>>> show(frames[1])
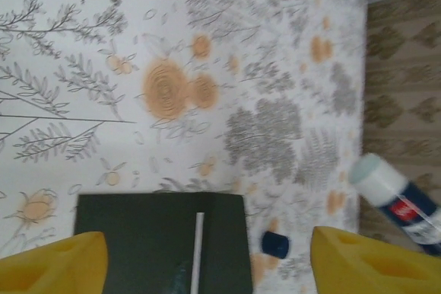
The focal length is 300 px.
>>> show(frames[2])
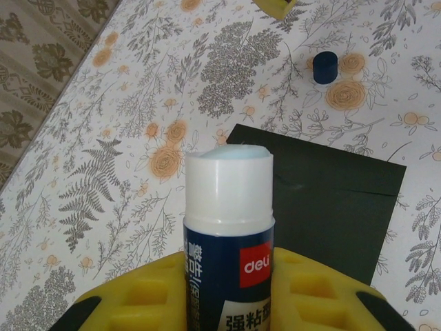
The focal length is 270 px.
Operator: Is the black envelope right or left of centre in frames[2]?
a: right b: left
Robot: a
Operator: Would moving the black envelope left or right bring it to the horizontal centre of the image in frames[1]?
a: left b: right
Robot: b
